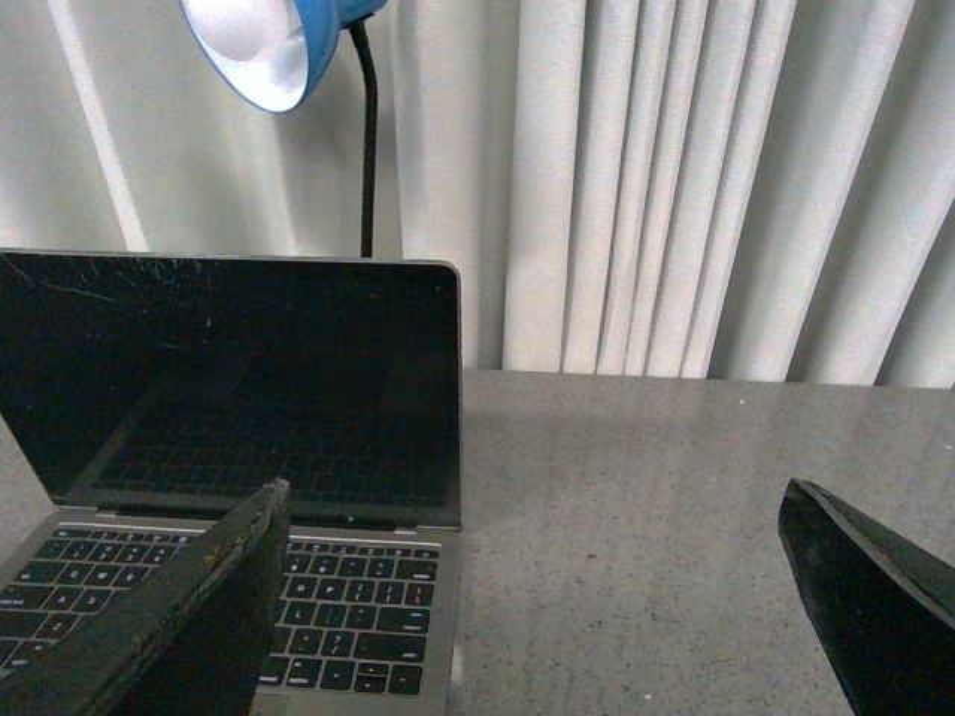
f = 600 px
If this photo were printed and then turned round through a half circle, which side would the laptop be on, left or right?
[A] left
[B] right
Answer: [B] right
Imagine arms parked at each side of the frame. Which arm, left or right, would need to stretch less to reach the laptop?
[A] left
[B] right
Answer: [A] left
